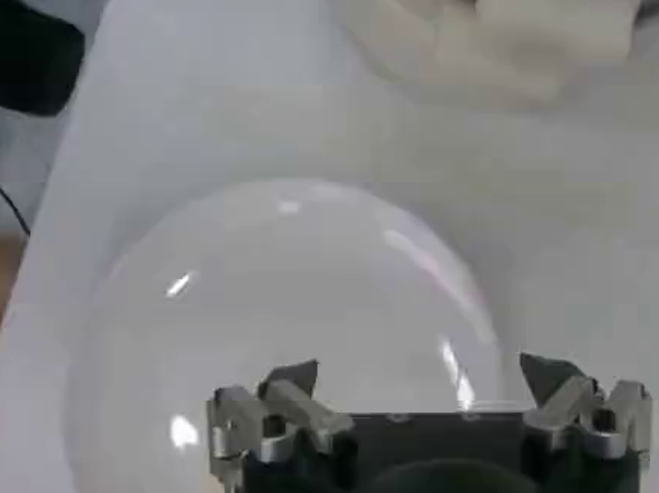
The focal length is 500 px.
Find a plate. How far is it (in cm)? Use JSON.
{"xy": [292, 272], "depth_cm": 37.8}
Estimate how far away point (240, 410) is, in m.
0.13
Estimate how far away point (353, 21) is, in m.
0.40
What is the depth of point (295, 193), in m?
0.37
